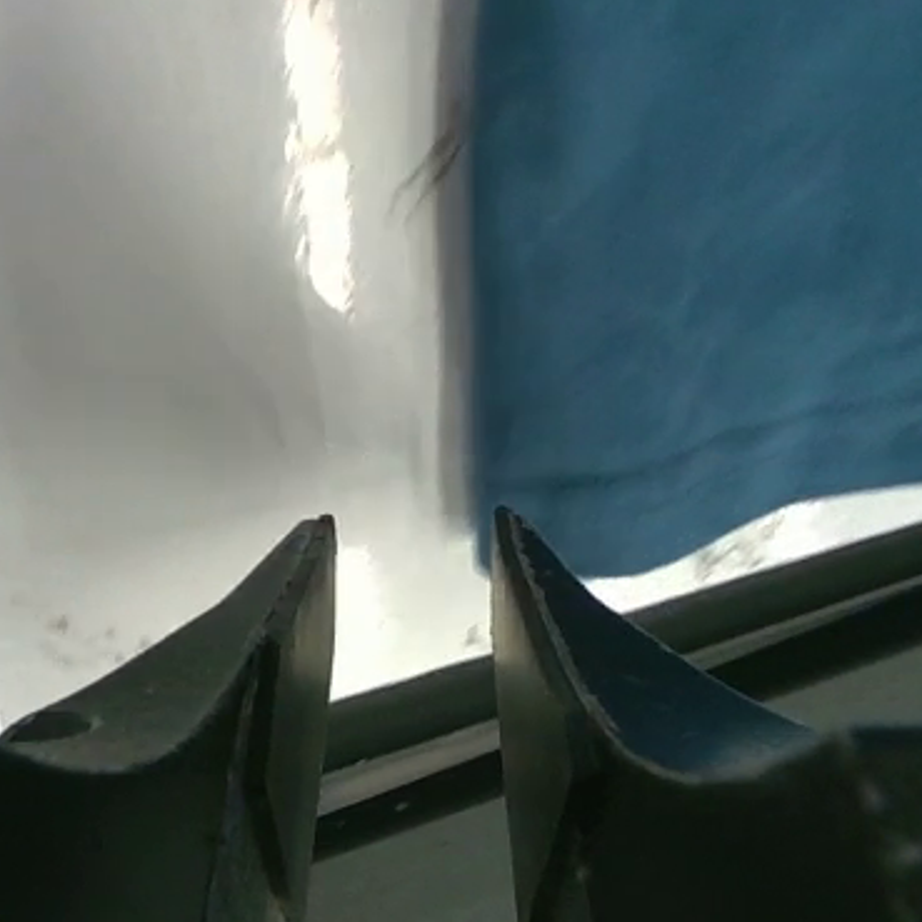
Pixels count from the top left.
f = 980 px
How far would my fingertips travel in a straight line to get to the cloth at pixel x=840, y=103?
The cloth at pixel x=840, y=103 is located 3.9 in from the end effector's fingertips.
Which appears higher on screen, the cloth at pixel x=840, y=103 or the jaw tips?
In the photo, the cloth at pixel x=840, y=103 appears higher than the jaw tips.
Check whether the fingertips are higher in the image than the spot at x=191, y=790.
Yes.
